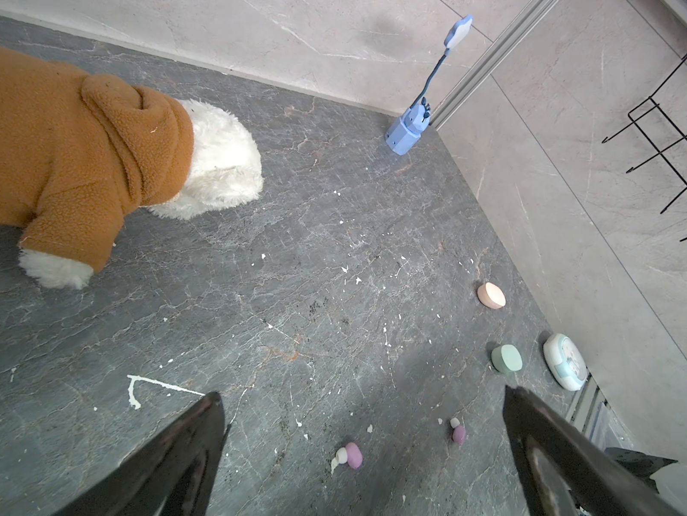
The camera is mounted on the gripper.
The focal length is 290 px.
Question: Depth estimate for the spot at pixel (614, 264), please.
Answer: Around 23.1 in

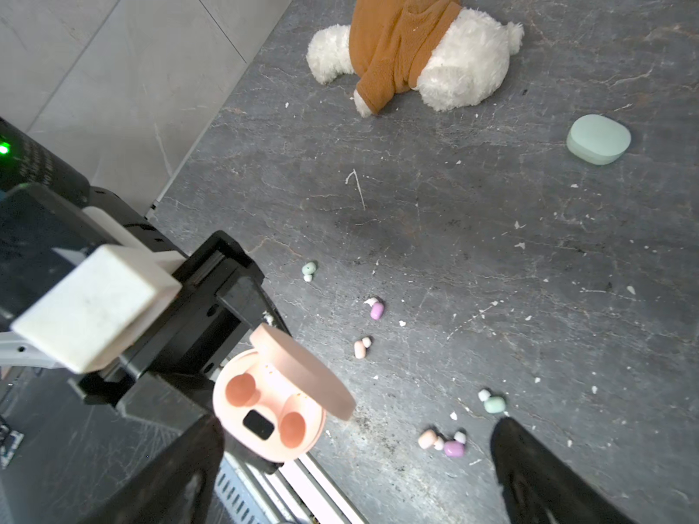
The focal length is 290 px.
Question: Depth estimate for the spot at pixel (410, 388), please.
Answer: Around 13.9 in

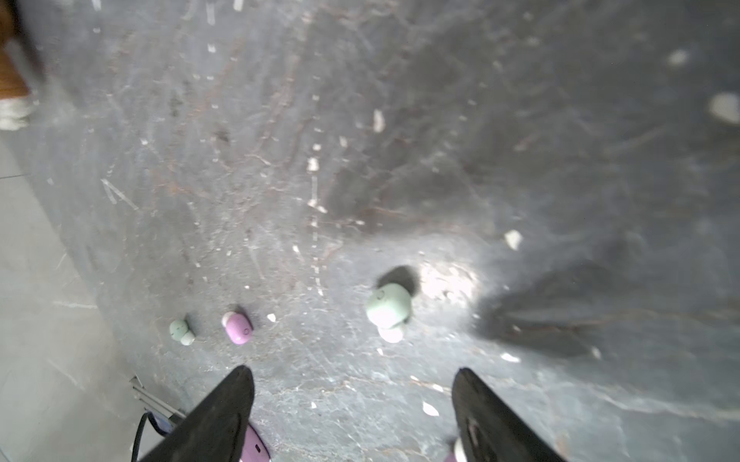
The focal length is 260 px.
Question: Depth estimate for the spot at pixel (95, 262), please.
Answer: Around 14.9 in

